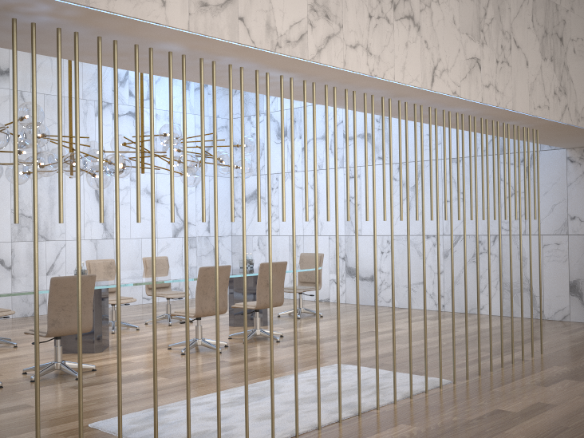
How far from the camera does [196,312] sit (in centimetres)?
795

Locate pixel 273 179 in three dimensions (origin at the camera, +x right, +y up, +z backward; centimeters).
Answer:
(-38, 79, -1428)

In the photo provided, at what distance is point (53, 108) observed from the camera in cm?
1192

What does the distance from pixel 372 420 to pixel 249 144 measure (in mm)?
5478

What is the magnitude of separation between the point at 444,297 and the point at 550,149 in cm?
287

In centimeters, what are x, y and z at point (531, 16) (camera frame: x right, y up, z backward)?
(238, 201, -718)

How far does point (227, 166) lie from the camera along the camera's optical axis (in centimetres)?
923

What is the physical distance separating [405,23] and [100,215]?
9.69 ft

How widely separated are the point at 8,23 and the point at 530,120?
18.4ft

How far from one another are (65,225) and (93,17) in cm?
911

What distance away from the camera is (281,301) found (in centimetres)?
900

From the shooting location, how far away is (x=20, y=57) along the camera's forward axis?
37.7ft

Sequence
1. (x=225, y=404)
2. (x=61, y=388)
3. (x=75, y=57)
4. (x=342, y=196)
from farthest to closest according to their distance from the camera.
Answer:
(x=342, y=196) > (x=61, y=388) > (x=225, y=404) > (x=75, y=57)

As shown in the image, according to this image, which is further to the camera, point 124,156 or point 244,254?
point 124,156

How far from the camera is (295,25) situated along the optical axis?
447 centimetres

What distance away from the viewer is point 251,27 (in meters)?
4.17

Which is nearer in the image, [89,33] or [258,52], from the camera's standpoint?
[89,33]

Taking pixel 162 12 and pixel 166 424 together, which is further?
pixel 166 424

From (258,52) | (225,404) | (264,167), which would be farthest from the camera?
(264,167)

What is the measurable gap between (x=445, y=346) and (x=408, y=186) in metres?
3.16

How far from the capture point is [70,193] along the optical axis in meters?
12.2

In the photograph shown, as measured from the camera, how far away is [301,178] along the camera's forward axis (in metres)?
13.8

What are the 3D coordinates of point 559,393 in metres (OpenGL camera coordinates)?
(2.23, -1.46, -6.07)
